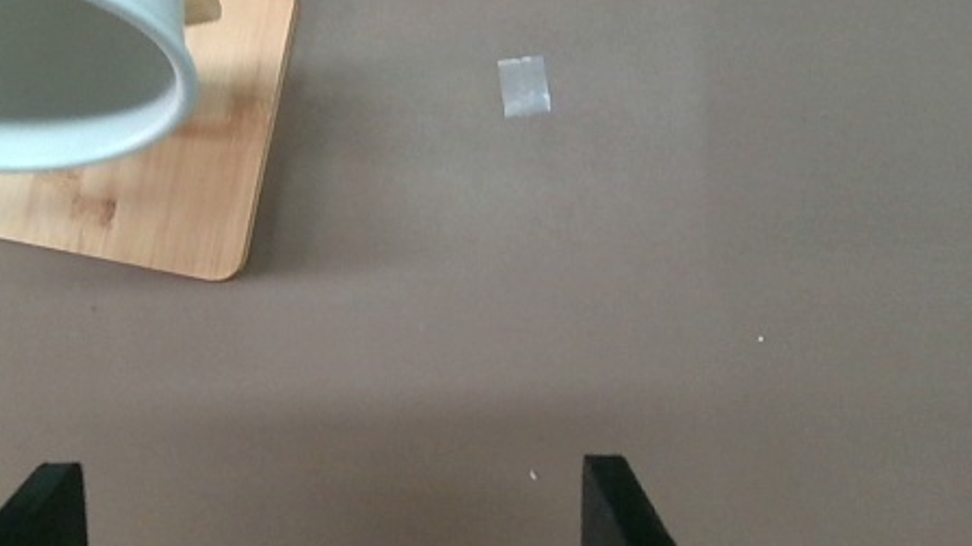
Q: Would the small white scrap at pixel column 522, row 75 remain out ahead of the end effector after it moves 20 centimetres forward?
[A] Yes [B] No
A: [A]
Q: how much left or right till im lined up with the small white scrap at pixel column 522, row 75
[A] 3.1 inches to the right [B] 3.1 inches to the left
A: [A]
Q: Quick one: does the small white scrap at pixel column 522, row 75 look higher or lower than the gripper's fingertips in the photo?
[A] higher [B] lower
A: [A]
